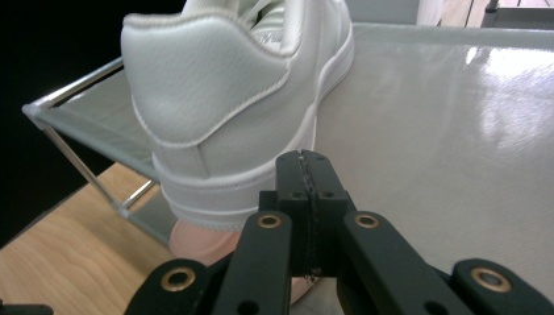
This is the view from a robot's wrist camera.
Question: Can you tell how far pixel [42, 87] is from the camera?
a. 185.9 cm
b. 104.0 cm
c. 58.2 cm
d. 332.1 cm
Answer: b

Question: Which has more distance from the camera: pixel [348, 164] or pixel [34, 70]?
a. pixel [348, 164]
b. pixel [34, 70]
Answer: b

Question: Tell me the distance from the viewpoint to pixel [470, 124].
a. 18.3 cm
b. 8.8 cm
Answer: a

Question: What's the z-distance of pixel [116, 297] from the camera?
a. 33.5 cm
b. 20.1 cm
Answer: a

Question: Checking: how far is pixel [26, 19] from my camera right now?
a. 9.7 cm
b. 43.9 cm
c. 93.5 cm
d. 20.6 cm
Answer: c

